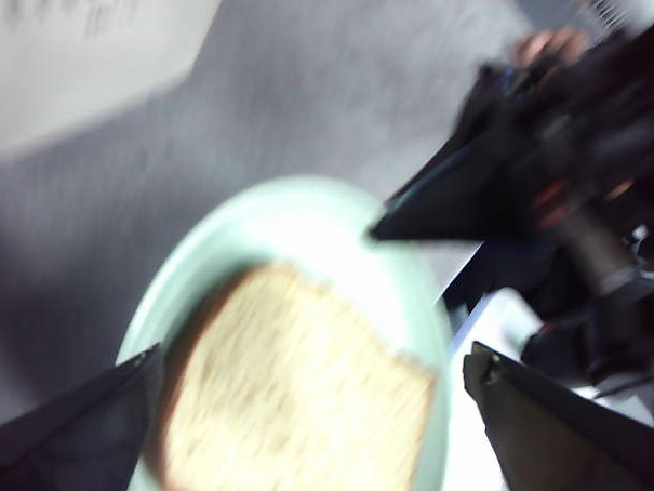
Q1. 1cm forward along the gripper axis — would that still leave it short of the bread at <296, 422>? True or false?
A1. True.

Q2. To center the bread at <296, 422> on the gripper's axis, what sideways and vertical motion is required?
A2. Left 0.7cm and down 3.5cm.

